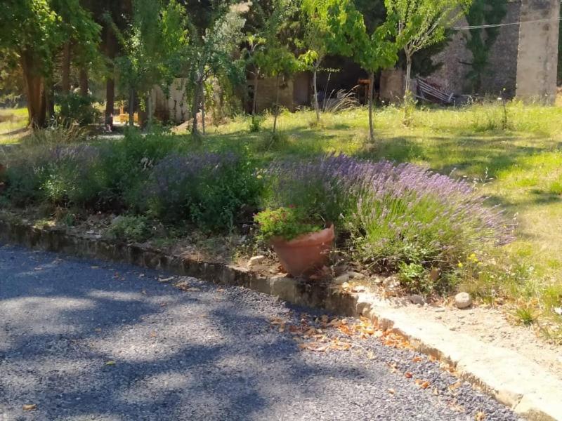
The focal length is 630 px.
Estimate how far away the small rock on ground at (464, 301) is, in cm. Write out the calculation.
Edge pixels: (453, 300), (471, 300)
True size ≈ 12.4 cm
Size in pixels = 471 - 453 = 18 px
Distance = focal length × true size / size in pixels = 630 × 12.4 / 18 = 434.0 cm
